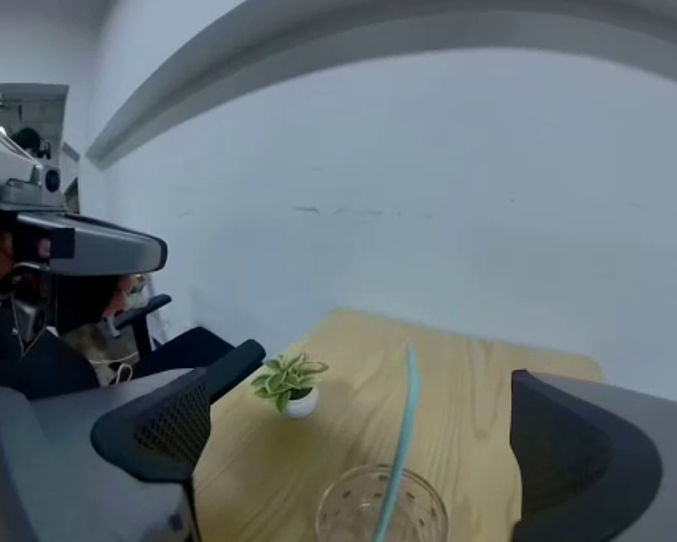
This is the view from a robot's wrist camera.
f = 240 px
Query: distance from camera to the spot at pixel (416, 341) (meters)? Use a full sentence.
Result: The camera is separated from the spot at pixel (416, 341) by 0.467 meters.
Query: Distance from the spot at pixel (182, 399) to the spot at pixel (215, 386) (meters)? Use a full sentence.
Result: The distance from the spot at pixel (215, 386) to the spot at pixel (182, 399) is 0.488 meters.
Query: Does the camera see the spot at pixel (459, 404) from a shorter distance than the spot at pixel (182, 399)?
Result: no
Query: how far away is the spot at pixel (316, 303) from the camera in this shot
(Unit: meters) Use a full sentence.
Result: The distance from the camera to the spot at pixel (316, 303) is 0.660 meters.
Query: Next, the distance between the spot at pixel (399, 252) and the spot at pixel (332, 179). (Unit: meters) Use a full sentence.
Result: The distance of the spot at pixel (399, 252) from the spot at pixel (332, 179) is about 0.228 meters.
